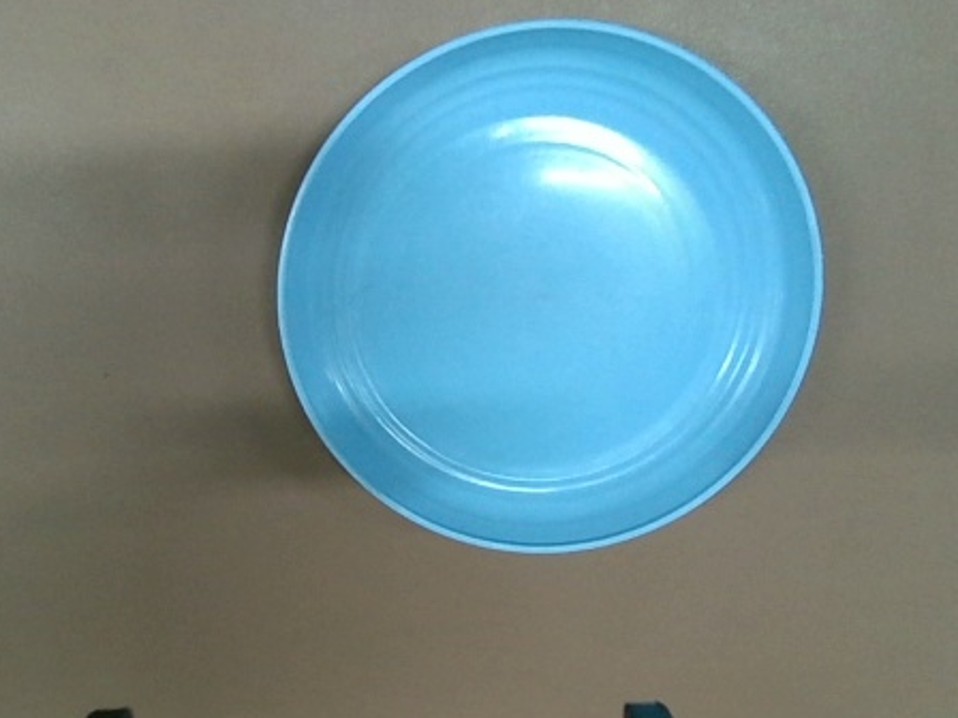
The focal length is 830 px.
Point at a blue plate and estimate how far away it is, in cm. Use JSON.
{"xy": [552, 253], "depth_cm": 31.4}
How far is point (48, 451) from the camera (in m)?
0.357
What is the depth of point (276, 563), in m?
0.371
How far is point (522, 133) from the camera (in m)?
0.300
